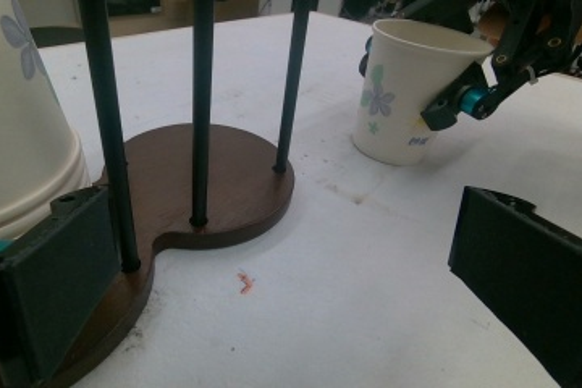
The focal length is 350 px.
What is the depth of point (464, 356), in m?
0.136
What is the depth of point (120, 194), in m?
0.106
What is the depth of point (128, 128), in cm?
25.3
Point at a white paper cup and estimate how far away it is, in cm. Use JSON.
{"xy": [422, 52], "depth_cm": 19.5}
